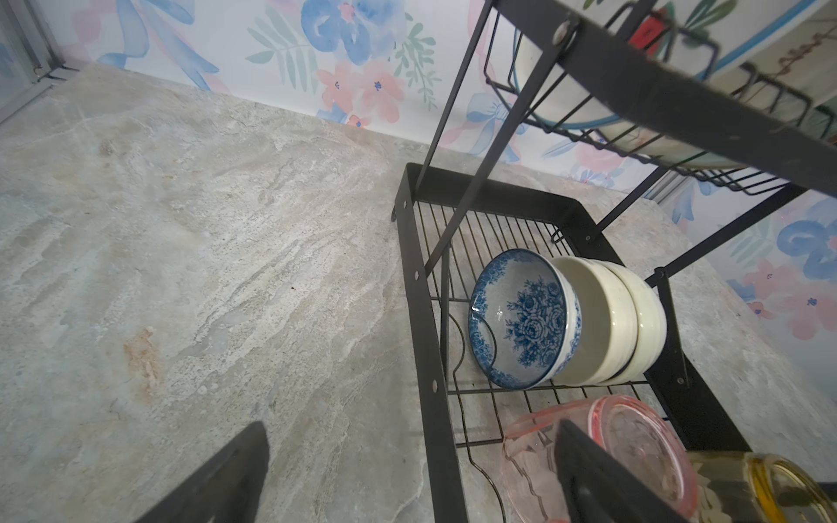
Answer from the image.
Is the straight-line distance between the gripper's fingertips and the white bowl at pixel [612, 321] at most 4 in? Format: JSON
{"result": false}
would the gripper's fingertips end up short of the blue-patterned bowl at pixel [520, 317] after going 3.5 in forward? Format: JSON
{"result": true}
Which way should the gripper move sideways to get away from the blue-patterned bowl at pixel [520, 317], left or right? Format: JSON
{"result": "left"}
